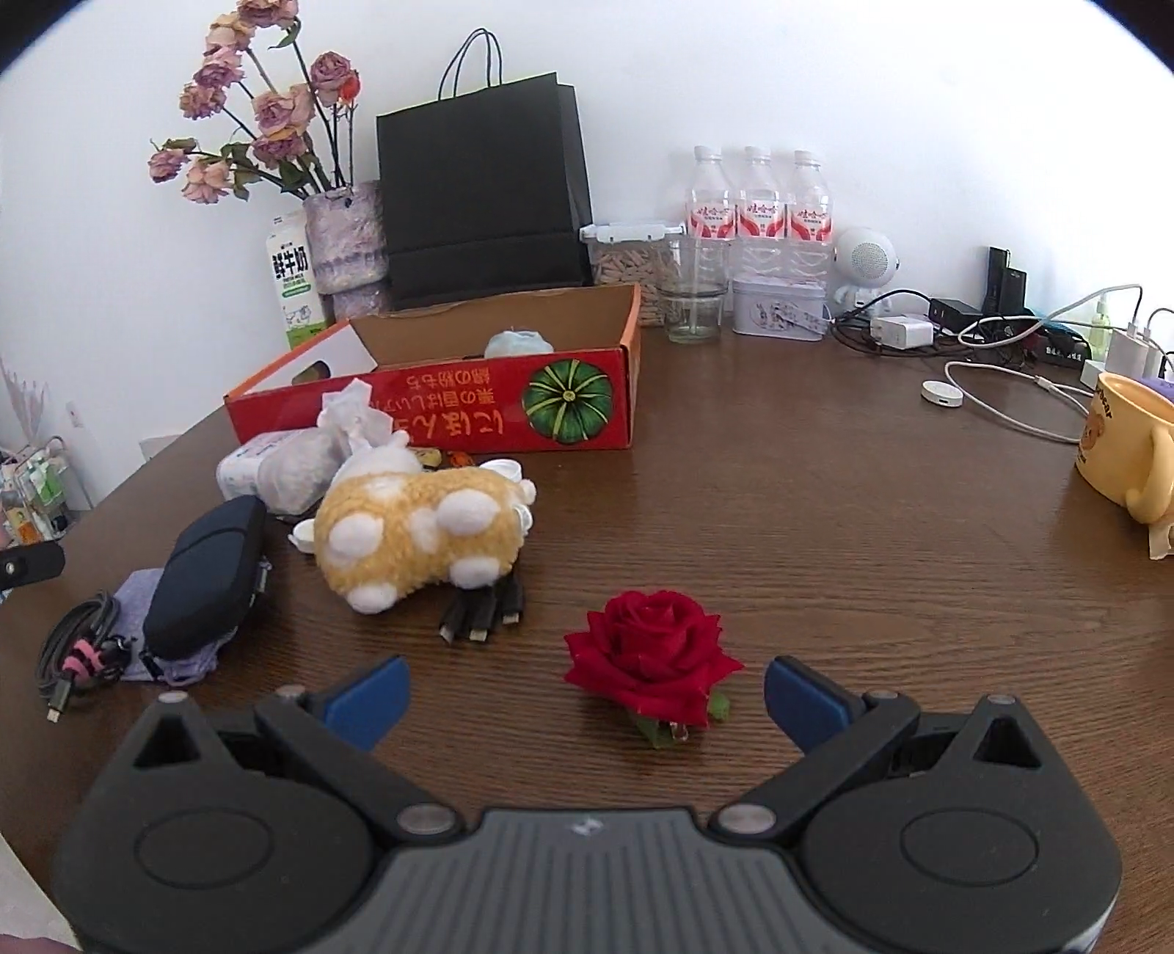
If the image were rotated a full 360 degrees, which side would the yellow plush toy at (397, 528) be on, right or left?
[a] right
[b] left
[b]

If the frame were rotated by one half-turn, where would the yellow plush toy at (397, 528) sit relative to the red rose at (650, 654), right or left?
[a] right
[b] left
[a]

